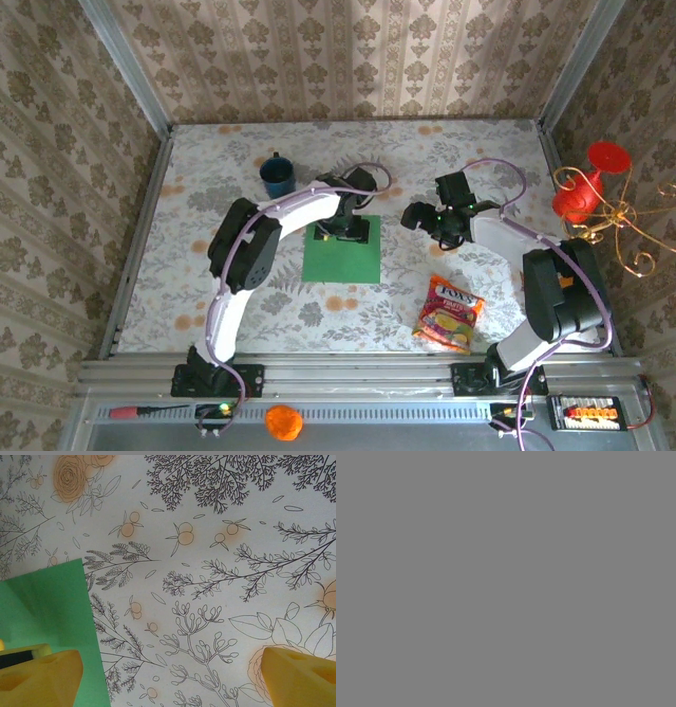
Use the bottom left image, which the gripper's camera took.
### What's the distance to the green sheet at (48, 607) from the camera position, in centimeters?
20.5 cm

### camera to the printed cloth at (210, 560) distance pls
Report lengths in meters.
0.133 m

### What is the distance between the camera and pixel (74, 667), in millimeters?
87 mm

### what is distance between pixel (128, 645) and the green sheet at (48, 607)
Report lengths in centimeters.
10.0 cm

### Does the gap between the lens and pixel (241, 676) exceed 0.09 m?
yep

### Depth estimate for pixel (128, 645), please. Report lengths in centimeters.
16.8 cm

